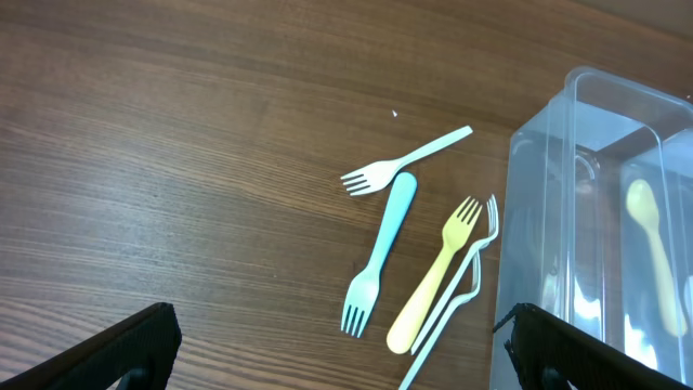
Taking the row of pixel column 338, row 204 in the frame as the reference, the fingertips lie below it.
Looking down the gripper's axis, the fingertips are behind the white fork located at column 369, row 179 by 9.4 inches.
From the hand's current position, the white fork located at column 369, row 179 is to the right.
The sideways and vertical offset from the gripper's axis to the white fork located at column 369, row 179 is 0.9 inches right and 2.5 inches down.
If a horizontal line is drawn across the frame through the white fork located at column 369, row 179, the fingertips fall below it.
